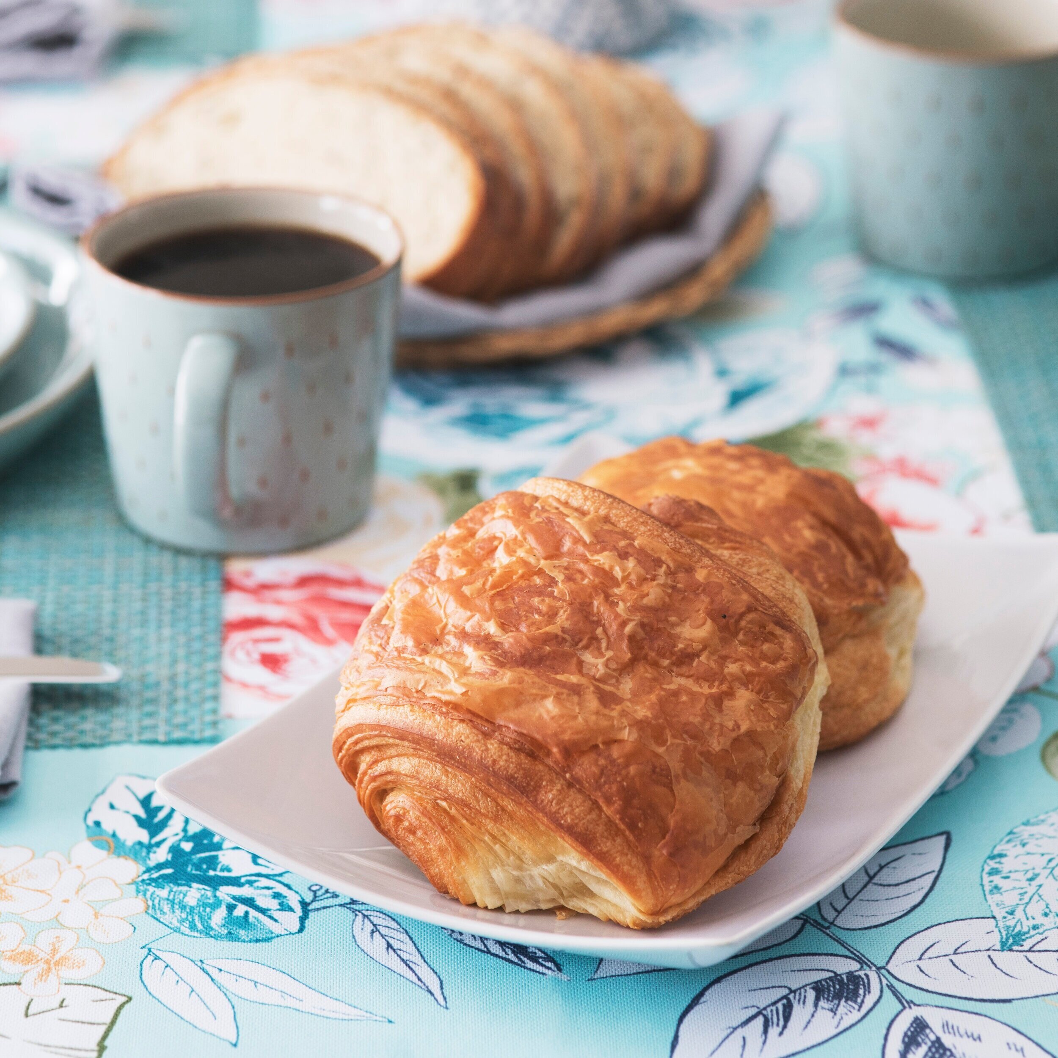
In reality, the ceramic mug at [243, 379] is 7.7 cm wide.
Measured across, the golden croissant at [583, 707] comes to 10.3 cm.
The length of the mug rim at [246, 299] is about 8.6 cm.
